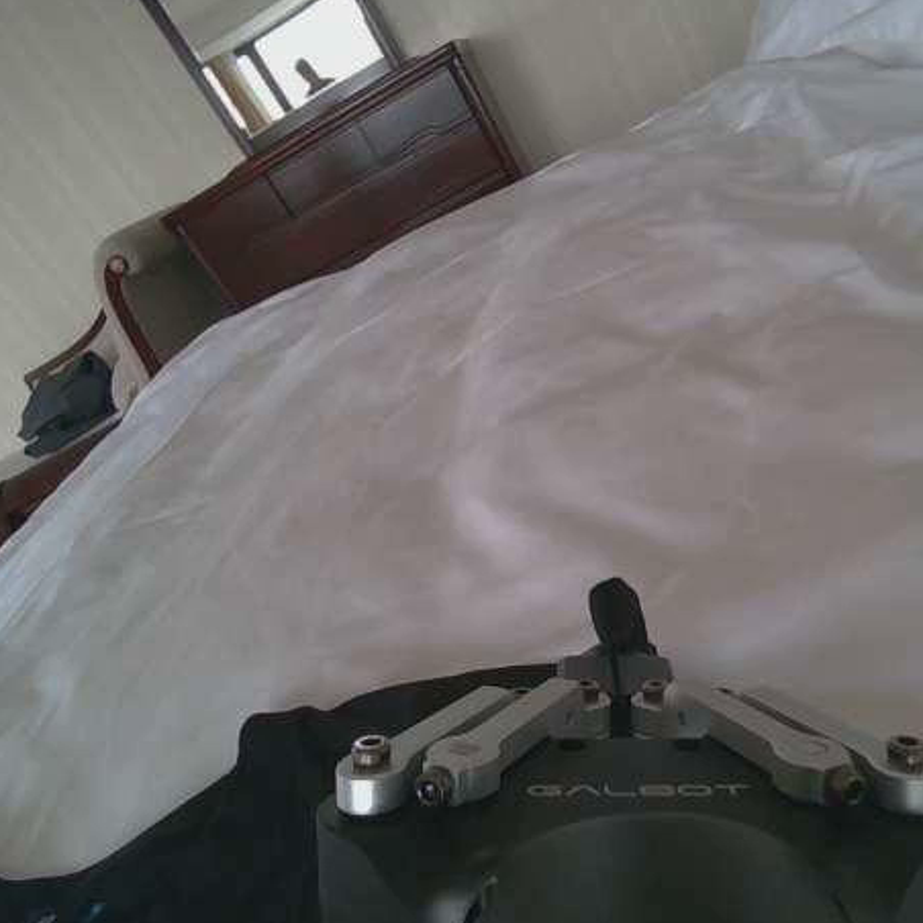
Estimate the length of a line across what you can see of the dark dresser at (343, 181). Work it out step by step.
Real size ~ 111.9 cm
Endpoints: (194, 257), (488, 108)
Size in the image = sqrt((488 - 194)**2 + (257 - 108)**2) = 330 px
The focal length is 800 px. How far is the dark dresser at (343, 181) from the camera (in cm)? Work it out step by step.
Depth = focal length * real size / size in the image = 800 * 111.9 / 330 = 271.3 cm
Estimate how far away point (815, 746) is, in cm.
13.0
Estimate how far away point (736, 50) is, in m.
2.872
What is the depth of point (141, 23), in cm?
278.4
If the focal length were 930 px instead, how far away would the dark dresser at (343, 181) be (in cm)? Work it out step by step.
Depth = focal length * real size / size in the image = 930 * 111.9 / 330 = 315.4 cm
